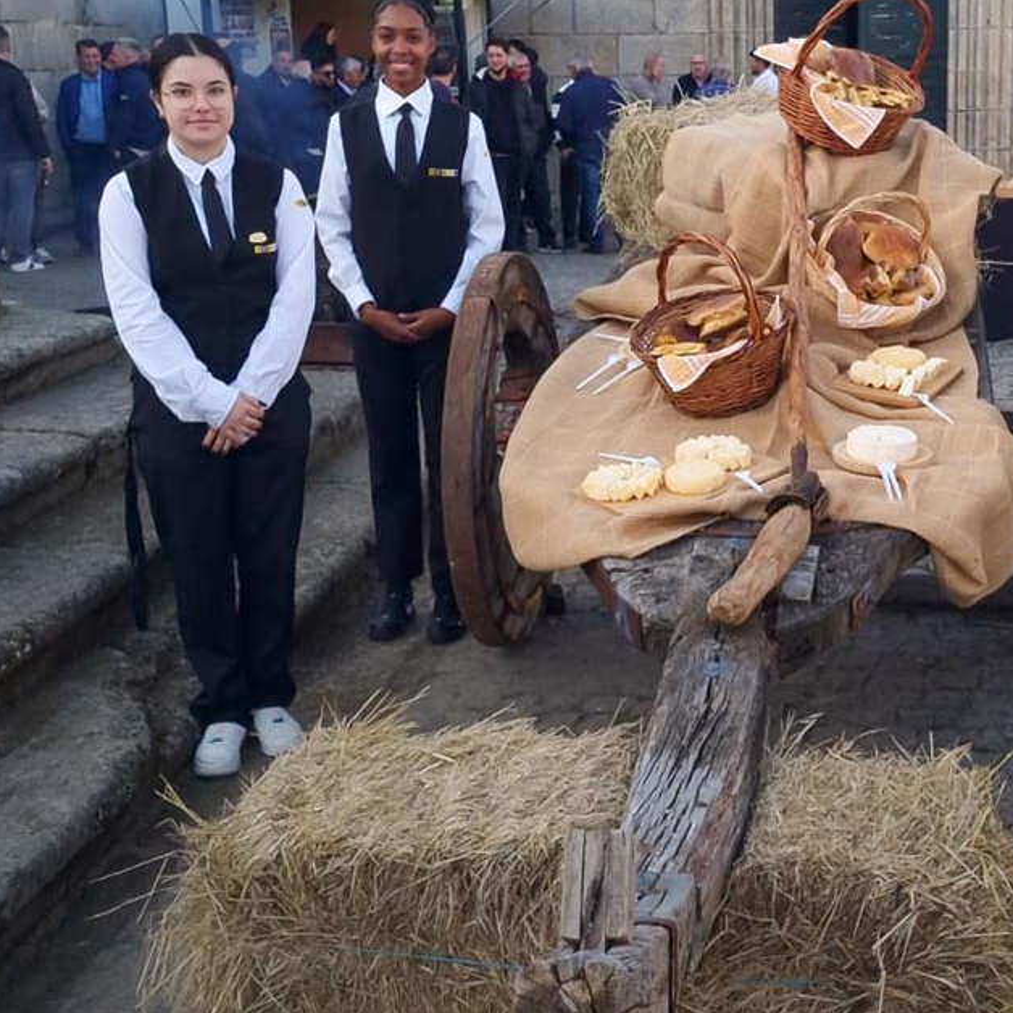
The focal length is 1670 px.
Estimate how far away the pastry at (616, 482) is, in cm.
384.0
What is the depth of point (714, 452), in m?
3.932
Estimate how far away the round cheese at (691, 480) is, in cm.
376.6
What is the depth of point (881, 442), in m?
3.969
